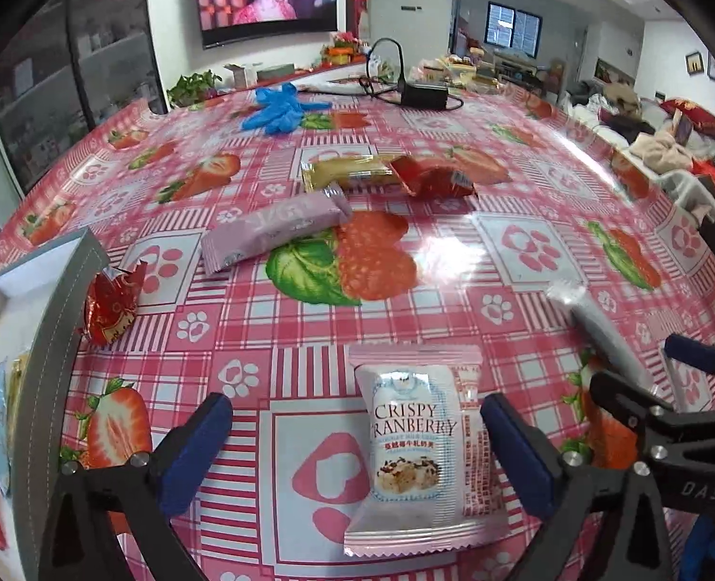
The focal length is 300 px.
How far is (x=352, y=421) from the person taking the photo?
10.5 cm

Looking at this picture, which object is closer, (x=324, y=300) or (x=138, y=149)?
(x=324, y=300)

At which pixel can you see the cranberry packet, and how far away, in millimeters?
[418, 448], 81 millimeters

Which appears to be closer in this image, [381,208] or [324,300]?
[324,300]

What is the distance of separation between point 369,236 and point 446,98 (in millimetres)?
353

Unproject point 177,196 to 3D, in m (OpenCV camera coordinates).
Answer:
(-0.155, -0.084, 0.211)

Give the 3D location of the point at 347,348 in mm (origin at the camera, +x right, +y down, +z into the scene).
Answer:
(-4, 25, 125)

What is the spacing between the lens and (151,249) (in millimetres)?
169

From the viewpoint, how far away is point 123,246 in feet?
0.574

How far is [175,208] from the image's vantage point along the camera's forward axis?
20.0cm

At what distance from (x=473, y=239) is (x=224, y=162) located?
23.6 centimetres

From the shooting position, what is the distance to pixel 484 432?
85 millimetres

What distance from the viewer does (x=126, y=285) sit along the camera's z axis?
0.391 feet

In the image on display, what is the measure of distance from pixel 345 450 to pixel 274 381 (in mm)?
41

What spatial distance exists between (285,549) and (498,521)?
0.076 metres

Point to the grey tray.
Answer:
(52, 331)

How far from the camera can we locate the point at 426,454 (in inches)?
3.12

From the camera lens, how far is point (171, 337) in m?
0.126

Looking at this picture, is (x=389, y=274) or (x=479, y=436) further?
(x=389, y=274)
